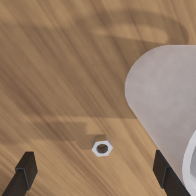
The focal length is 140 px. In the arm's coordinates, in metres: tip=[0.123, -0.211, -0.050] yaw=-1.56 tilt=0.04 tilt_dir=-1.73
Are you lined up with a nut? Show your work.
Nut: at (102, 149)
Where the gripper would land: (93, 134)
Gap right in the image ≈ 0.009 m
Gap up in the image ≈ -0.016 m
Image right, in the arm's axes = (cos(yaw), sin(yaw)) = (cos(-1.56), sin(-1.56)) = (0.011, -1.000)
Image up, in the arm's axes = (-sin(yaw), cos(yaw)) = (1.000, 0.011)
Move = gap right · image right + gap up · image up = 0.009 · (0.011, -1.000) + (-0.016) · (1.000, 0.011) = (-0.016, -0.009) m
New position = tip + move = (0.123, -0.211) + (-0.016, -0.009) = (0.107, -0.220) m
Length of the move = √((-0.016)² + (-0.009)²) = 0.018 m
Lined up (within 0.02 m)? 0.018 < 0.02, so yes
